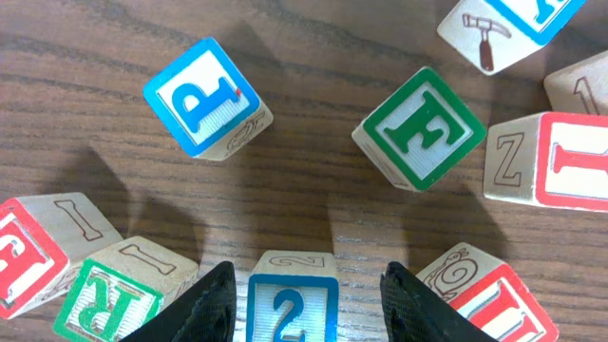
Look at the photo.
Let me know the depth of the blue-lettered block seen at (294,289).
=> 9.8 cm.
pointing at the blue-lettered block seen at (294,289): required horizontal and vertical move
=> Left 0.3 cm, down 0.5 cm.
